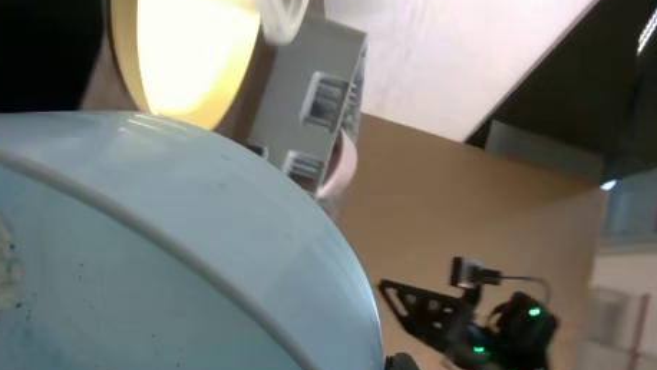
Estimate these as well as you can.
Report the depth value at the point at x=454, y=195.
approximately 45.4 inches
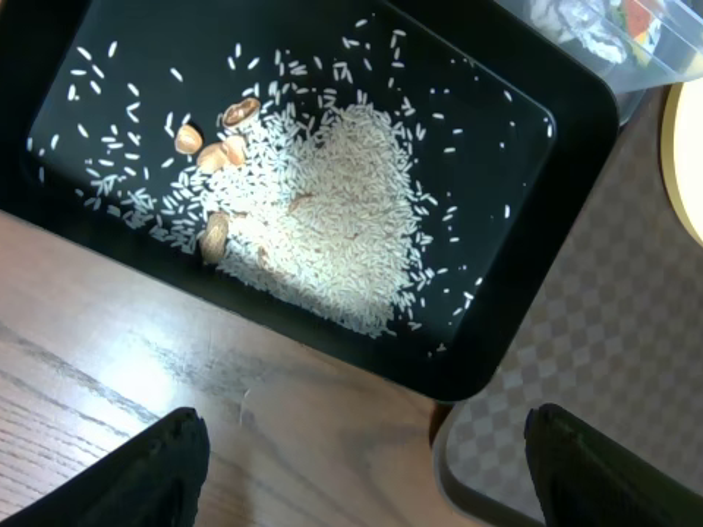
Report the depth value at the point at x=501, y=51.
approximately 9.9 inches
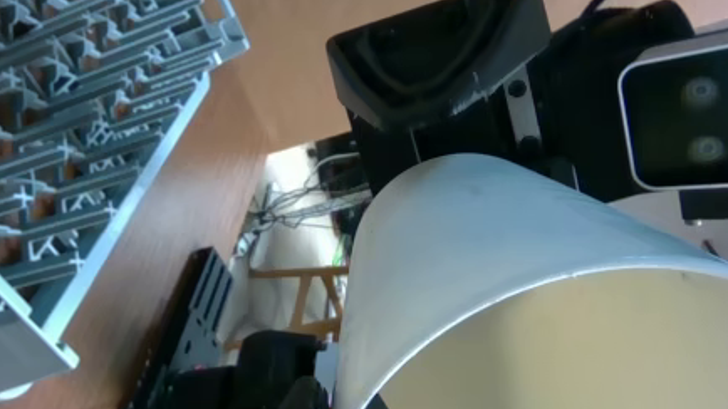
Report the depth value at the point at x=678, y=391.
approximately 4.1 inches
